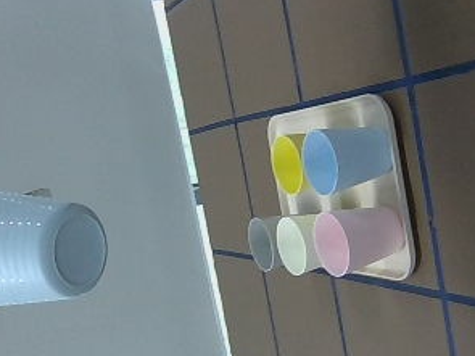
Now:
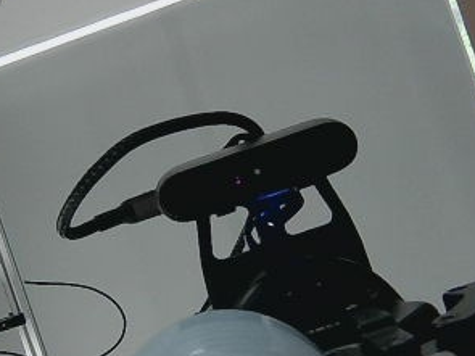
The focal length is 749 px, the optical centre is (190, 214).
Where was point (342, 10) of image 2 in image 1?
[66, 33]
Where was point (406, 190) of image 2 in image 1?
[106, 214]
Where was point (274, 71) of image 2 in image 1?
out of view
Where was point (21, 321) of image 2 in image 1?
out of view
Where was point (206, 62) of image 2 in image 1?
out of view
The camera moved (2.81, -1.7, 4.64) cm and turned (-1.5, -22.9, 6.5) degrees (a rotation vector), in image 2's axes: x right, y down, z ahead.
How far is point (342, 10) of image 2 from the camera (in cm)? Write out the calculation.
Match in image 1: (66, 33)
Lens distortion: small
Without the rotation = (66, 33) rotated by (1.5, 22.9, -6.5) degrees = (348, 8)
Parallax in x = 348 - 342 = 6 px, too small to triangulate
Estimated depth: about 241.8 cm
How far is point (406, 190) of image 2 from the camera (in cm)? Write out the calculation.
Match in image 1: (106, 214)
Lens distortion: small
Without the rotation = (106, 214) rotated by (1.5, 22.9, -6.5) degrees = (411, 186)
Parallax in x = 411 - 406 = 5 px, too small to triangulate
Estimated depth: about 243.0 cm
